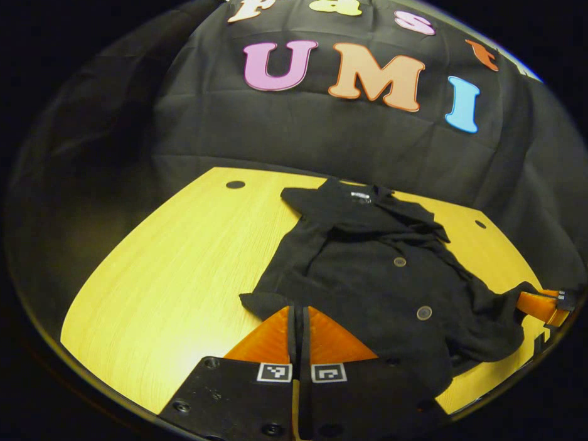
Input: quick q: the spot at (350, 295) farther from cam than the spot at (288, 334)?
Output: Yep
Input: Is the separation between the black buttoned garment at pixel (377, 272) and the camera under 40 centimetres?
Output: Yep
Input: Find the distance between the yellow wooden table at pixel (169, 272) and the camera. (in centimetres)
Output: About 23.5 centimetres
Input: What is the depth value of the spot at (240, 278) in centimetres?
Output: About 24.9 centimetres
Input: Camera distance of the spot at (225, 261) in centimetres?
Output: About 27.1 centimetres
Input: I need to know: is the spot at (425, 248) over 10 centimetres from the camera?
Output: Yep
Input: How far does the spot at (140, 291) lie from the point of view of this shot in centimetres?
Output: About 19.4 centimetres
